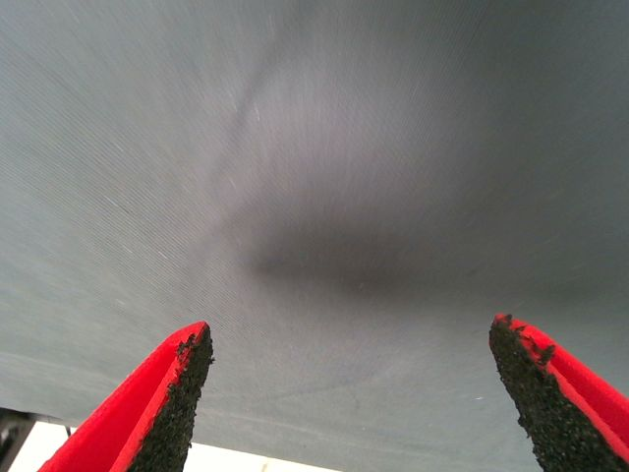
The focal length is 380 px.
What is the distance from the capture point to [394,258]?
0.125 m

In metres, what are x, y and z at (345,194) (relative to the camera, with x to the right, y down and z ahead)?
(0.007, -0.011, 0.111)

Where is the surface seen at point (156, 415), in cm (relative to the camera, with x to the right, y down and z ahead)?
(-2.9, 3.3, 6.7)

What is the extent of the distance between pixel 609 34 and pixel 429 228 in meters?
0.062

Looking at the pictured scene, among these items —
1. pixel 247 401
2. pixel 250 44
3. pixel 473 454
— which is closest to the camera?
pixel 250 44

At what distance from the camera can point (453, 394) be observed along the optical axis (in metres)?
0.176

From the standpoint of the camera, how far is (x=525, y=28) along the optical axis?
8.1 centimetres

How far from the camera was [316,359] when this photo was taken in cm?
16.6

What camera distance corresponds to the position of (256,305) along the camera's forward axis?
14.5cm

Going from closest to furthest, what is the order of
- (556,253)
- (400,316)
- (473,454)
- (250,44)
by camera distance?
(250,44) < (556,253) < (400,316) < (473,454)

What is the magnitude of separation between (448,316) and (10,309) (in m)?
0.180

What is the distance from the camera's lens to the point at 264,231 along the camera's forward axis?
12.2 centimetres

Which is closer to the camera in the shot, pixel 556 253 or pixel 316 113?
pixel 316 113

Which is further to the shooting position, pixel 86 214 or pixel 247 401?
pixel 247 401

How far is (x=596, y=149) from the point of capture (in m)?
0.097

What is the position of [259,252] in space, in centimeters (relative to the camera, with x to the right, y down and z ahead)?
(-2.0, 0.7, 12.8)

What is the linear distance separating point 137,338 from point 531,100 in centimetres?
17.1

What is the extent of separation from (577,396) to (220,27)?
0.106 meters

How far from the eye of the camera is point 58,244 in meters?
0.133

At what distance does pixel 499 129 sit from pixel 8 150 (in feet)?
0.453

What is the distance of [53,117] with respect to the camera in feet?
0.336

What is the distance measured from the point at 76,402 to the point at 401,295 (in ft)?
0.647
